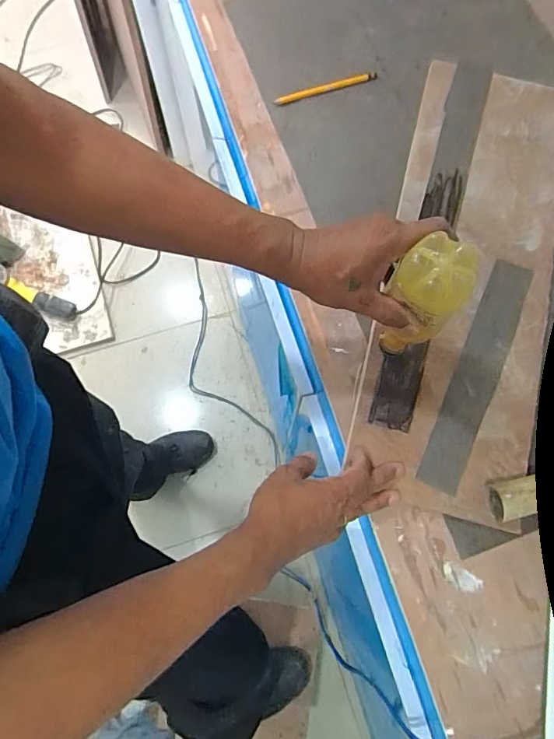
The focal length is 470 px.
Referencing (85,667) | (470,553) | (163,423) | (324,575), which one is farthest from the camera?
(163,423)

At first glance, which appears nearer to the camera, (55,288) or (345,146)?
(345,146)

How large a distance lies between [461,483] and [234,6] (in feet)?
2.495

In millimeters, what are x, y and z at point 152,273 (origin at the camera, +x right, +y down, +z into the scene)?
(-389, -302, 1478)

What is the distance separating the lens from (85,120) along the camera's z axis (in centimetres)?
32.2

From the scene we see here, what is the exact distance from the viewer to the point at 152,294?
1.475 meters

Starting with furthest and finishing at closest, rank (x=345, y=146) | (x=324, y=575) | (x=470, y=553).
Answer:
(x=324, y=575) → (x=345, y=146) → (x=470, y=553)

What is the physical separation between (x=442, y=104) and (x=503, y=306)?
0.977 feet

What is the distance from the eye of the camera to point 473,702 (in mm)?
467

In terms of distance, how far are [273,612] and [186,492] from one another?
41.5 cm

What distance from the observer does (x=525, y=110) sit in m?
0.645

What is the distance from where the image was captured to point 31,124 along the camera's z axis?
302 mm

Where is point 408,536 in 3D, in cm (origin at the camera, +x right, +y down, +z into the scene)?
(14.2, 18.1, 51.1)

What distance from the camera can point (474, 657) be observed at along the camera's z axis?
477mm

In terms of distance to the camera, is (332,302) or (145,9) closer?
(332,302)

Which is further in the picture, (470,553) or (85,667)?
(470,553)

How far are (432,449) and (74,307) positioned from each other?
1.224 metres

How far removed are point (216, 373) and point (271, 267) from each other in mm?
1021

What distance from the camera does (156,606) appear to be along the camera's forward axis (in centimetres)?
33.0

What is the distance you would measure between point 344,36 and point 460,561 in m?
0.738

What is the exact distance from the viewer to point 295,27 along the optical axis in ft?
2.308

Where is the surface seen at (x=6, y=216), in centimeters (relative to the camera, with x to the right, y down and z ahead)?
(-85.2, -48.2, 148.4)

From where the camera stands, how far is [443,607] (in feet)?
1.610
